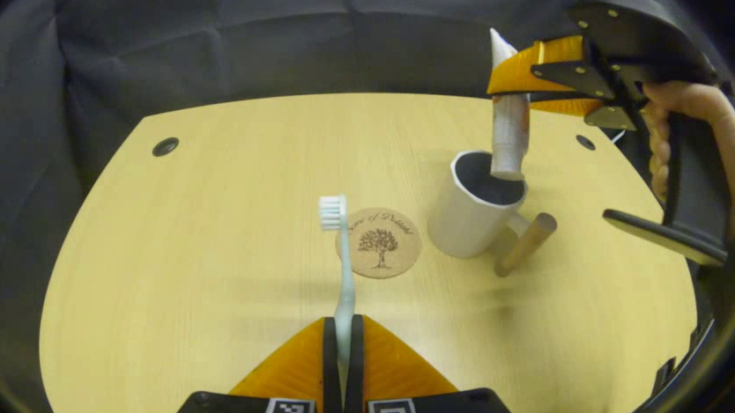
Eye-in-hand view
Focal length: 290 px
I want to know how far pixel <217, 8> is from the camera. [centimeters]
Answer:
45.0
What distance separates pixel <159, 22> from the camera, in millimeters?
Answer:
429
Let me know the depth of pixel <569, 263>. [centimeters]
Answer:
28.6
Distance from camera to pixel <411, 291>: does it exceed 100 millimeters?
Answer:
Yes
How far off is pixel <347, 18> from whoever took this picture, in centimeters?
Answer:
52.9
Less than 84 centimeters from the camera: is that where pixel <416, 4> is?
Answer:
Yes
